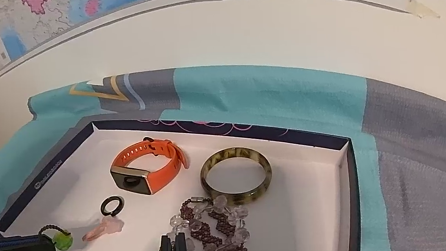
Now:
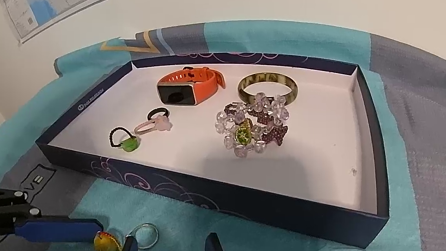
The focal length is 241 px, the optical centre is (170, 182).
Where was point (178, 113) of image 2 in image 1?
[133, 204]
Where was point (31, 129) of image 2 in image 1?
[1, 190]
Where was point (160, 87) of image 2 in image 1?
[113, 173]
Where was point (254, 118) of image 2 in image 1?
[213, 223]
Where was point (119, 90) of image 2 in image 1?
[80, 157]
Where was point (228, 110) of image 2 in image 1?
[186, 208]
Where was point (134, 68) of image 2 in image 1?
[95, 130]
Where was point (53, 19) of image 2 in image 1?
[24, 56]
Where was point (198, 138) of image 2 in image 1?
[148, 246]
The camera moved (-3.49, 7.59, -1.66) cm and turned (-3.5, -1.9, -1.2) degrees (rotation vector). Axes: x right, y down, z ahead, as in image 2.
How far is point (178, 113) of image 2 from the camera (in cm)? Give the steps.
Match in image 1: (133, 204)
Lens distortion: small
With the camera's turn undone = (133, 204) rotated by (3.5, 1.9, 1.2) degrees = (141, 188)
Shift in y = 188 - 113 = 75 px
Pixels from centre = 188 - 182 = 6 px
Depth = (focal length * move down - pixels from centre * move ahead) / shift = (241 * 7.59 - 6 * (-1.66)) / 75 = (1829.19 - (-9.96)) / 75 = 1839.15 / 75 = 24.5 cm
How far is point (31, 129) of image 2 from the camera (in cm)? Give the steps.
Match in image 1: (1, 190)
Lens distortion: too large to triangulate
Depth ~ 34.5 cm
